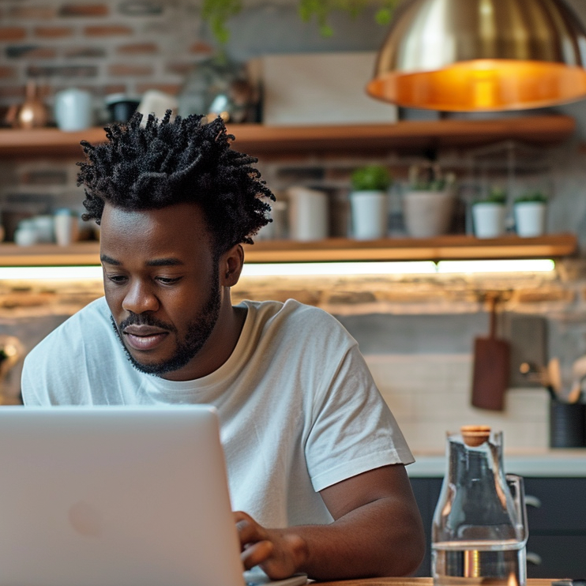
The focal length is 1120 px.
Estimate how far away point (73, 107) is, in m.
3.602
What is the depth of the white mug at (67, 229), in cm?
357.2
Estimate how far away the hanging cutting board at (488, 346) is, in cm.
367.0
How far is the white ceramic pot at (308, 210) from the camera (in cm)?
359.4
